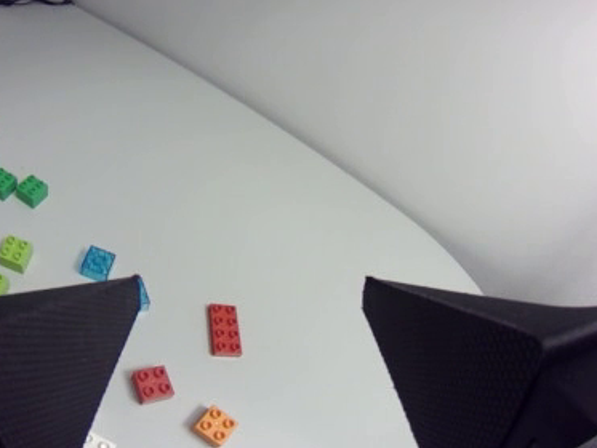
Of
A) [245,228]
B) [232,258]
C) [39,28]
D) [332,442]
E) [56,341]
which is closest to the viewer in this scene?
[56,341]

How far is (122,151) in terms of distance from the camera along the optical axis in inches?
19.91

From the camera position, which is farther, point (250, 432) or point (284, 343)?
point (284, 343)

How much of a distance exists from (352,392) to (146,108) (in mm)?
583

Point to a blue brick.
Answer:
[143, 296]

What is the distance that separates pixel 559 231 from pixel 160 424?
0.86 meters

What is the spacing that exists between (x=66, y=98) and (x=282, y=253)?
0.46 meters

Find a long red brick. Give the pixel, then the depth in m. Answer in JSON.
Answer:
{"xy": [224, 328], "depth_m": 0.390}

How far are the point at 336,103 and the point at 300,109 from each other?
3.40 inches

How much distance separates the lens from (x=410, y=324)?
9.3 centimetres

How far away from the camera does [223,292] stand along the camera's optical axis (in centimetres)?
43.5

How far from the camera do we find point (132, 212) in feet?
1.45

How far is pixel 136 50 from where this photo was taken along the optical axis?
0.75 m

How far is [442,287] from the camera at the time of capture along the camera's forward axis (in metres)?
0.68

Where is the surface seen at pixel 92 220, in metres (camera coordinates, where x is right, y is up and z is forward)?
(-0.253, 0.001, 0.400)

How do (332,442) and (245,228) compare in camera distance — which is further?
(245,228)

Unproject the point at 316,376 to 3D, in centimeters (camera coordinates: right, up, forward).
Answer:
(2.5, -18.5, 41.6)

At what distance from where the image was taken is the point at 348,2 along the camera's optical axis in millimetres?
617

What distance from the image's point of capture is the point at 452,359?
0.07 metres
